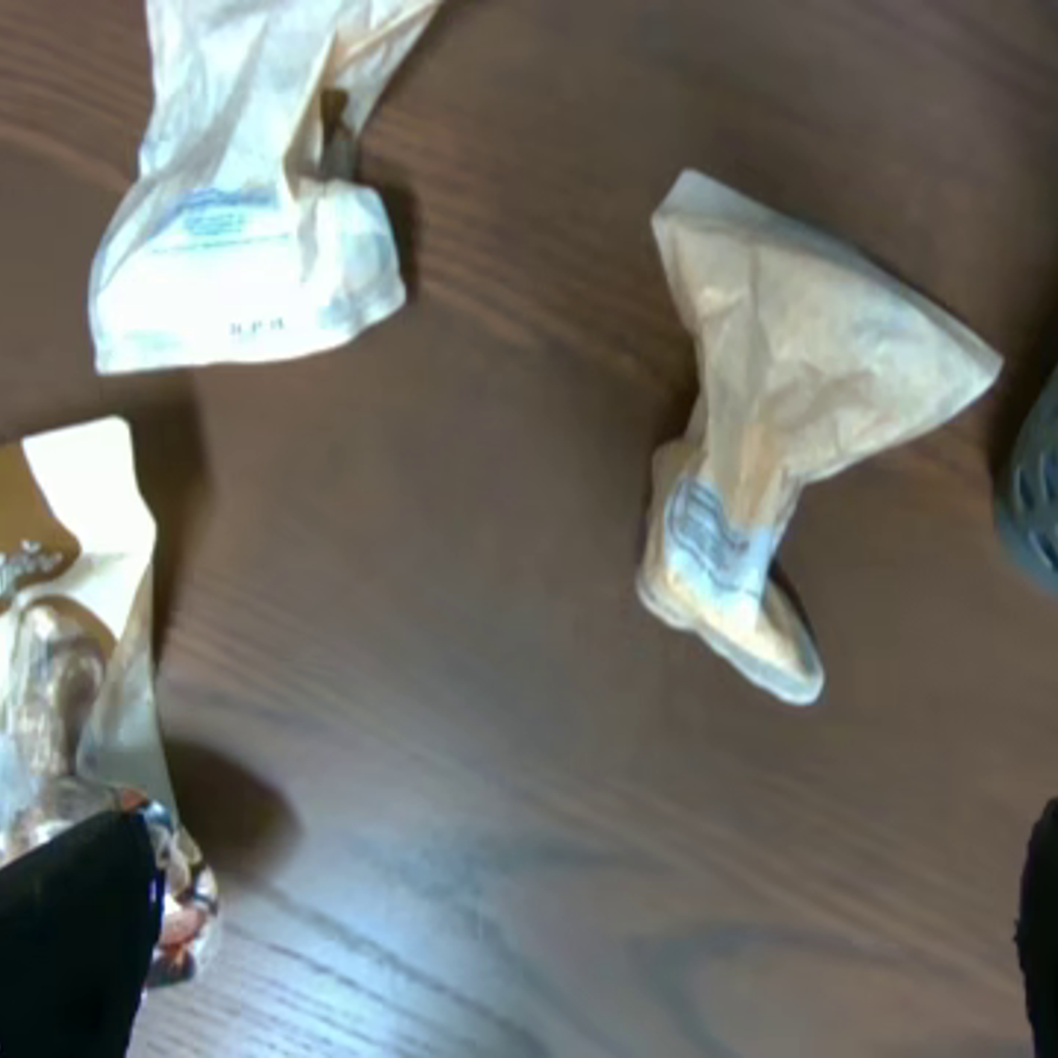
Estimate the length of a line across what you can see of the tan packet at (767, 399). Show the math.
True size: about 16.9 cm
Opposite edges: (651, 609), (850, 249)
Size in pixels = sqrt((850 - 651)^2 + (609 - 249)^2) = 411 px
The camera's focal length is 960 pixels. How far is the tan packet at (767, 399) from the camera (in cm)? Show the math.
Depth = focal length * true size / size in pixels = 960 * 16.9 / 411 = 39.5 cm
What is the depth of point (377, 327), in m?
0.413
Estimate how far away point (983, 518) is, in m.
0.404
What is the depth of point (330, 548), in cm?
39.9
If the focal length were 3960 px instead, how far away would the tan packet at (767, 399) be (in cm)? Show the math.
Depth = focal length * true size / size in pixels = 3960 * 16.9 / 411 = 162.8 cm
